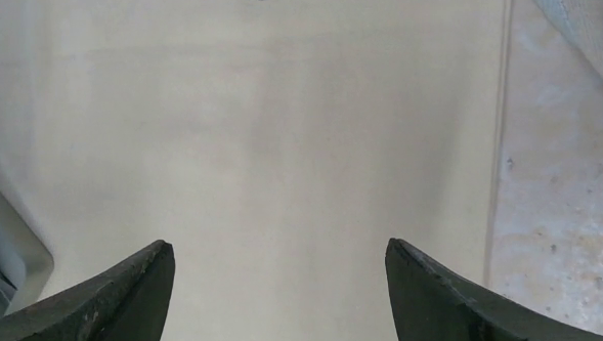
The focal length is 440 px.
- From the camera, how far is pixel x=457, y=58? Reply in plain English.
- 28.4 centimetres or so.
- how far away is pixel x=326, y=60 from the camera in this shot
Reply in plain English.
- It's 31.7 centimetres away.
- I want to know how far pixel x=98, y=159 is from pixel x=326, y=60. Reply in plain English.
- Around 23.0 centimetres, point to point.
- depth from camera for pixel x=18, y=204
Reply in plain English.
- Somewhere near 44.5 centimetres.
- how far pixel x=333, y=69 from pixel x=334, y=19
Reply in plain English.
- It's about 3.4 centimetres.
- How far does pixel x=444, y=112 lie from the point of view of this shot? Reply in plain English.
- Close to 28.8 centimetres.
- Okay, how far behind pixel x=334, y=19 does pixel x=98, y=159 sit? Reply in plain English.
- Roughly 8.6 centimetres.
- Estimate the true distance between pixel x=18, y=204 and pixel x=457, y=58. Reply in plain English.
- It's about 43.5 centimetres.
